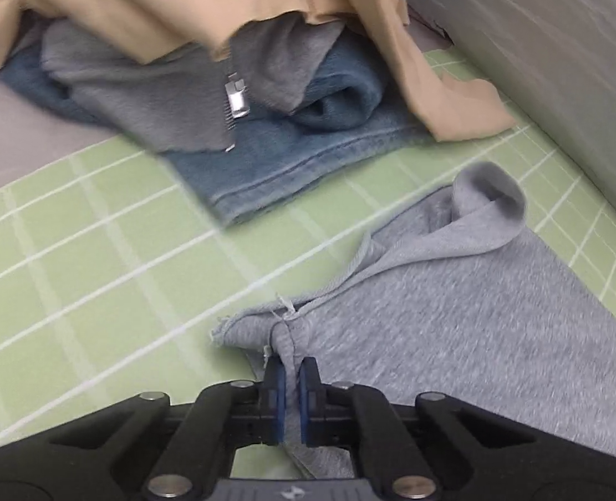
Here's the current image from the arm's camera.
How far back from the lens is the point at x=23, y=296?
0.167 m
Of the point at x=532, y=45 and the point at x=18, y=374, which has the smaller depth?
The point at x=18, y=374
Tell me: the point at x=149, y=13 or the point at x=399, y=446, which is nearer the camera?
The point at x=399, y=446
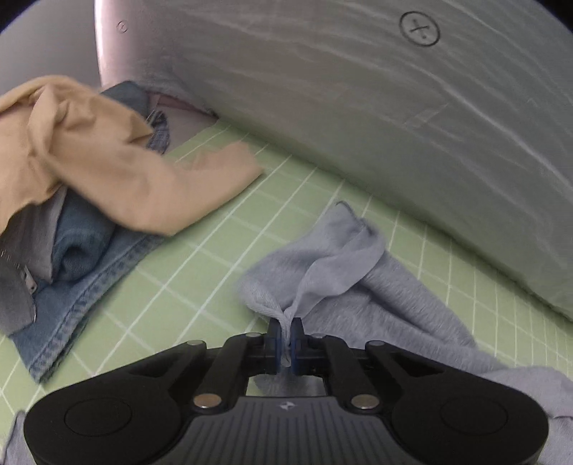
How far back from the lens is the point at x=230, y=365?
0.078 m
Of the point at x=486, y=265 and the point at x=199, y=126, which has the smaller depth?
The point at x=486, y=265
Tell me: the point at x=418, y=156 or the point at x=89, y=258, which is nearer the camera?
The point at x=89, y=258
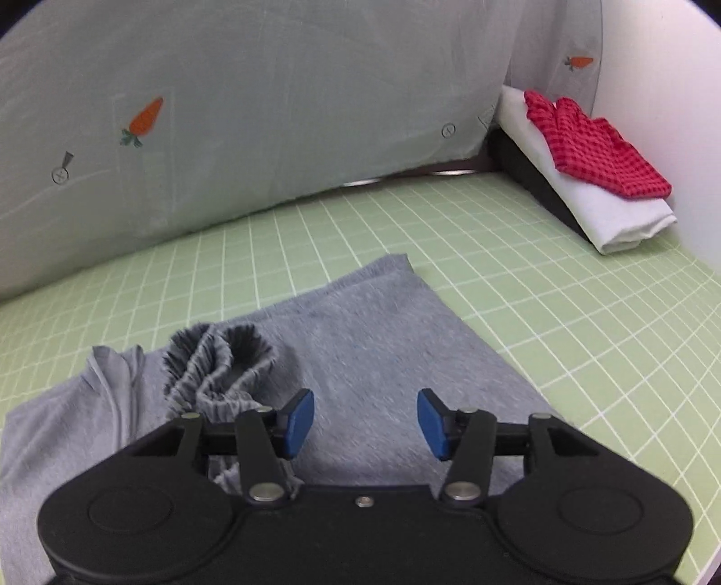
How far back from the lens is the point at x=578, y=248?
0.382 m
Of the point at x=591, y=425 and the point at x=525, y=276, which has the smaller depth?
The point at x=591, y=425
Tell me: the point at x=615, y=397 or the point at x=441, y=46, which is nearer the camera?
The point at x=615, y=397
